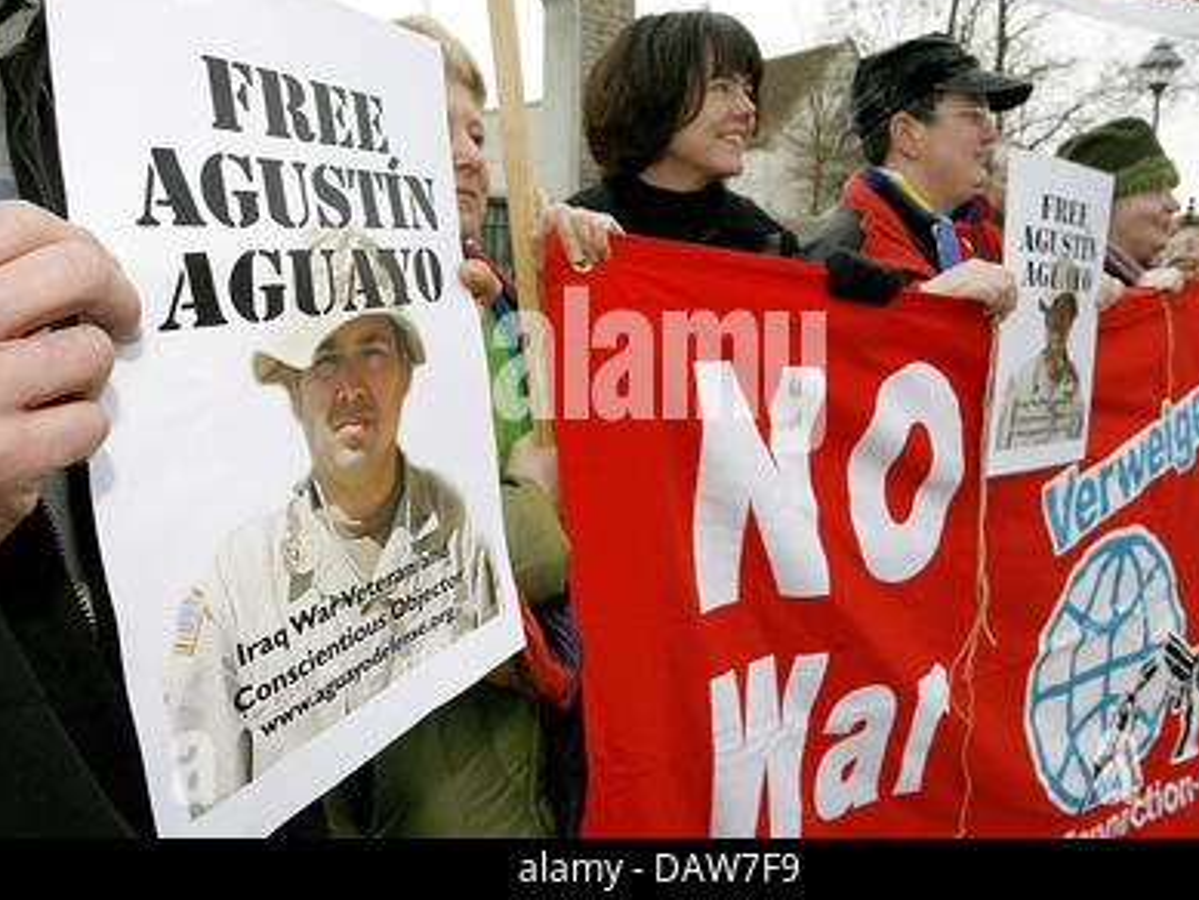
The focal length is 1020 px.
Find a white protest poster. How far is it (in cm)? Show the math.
Pixel: (1049, 312)
Endpoints: (1034, 466), (1061, 161)
Apparent size = √((1061 − 1034)² + (466 − 161)²) = 306 px
Actual size ≈ 45.4 cm
Depth = focal length × actual size / apparent size = 1020 × 45.4 / 306 = 151.3 cm
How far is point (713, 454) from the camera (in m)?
1.267
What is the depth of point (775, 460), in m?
1.314
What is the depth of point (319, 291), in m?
0.829
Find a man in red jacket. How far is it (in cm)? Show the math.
Pixel: (926, 174)
Endpoints: (926, 38), (926, 291)
Apparent size = 291 − 38 = 253 px
Actual size ≈ 43.7 cm
Depth = focal length × actual size / apparent size = 1020 × 43.7 / 253 = 176.2 cm
